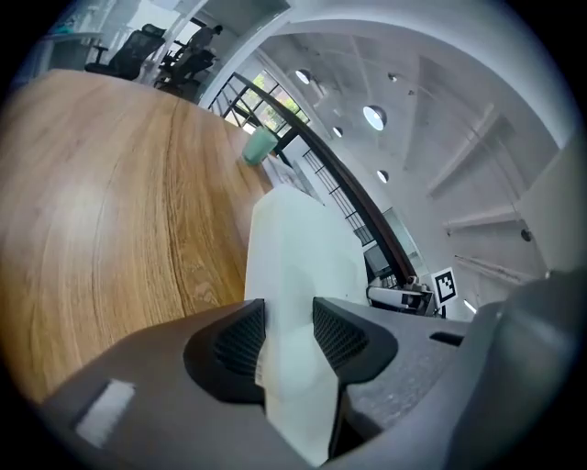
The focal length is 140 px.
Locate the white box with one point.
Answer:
(298, 247)

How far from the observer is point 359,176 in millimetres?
5707

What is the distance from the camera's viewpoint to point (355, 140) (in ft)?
17.668

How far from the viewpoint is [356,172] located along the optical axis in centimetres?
575.3

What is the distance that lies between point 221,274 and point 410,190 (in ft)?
21.706

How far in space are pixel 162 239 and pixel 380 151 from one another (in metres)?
7.093

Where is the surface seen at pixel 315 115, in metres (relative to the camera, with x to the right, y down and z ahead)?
(1.027, -4.960, 4.813)

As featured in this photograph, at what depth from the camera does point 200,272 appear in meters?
0.149

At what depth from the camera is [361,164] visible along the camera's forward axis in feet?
18.331

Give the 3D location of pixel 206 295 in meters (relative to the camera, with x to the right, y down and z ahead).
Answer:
(-0.100, 0.075, 0.141)

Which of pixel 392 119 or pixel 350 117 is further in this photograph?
pixel 350 117

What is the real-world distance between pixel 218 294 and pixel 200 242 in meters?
0.073

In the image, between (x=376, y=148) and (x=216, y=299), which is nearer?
(x=216, y=299)

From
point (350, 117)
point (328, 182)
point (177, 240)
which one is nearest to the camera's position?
point (177, 240)

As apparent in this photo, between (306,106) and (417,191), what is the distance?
553.6 centimetres

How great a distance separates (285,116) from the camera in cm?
79.5

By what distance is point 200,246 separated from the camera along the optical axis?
0.544 ft

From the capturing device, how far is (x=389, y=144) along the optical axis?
13.408 ft
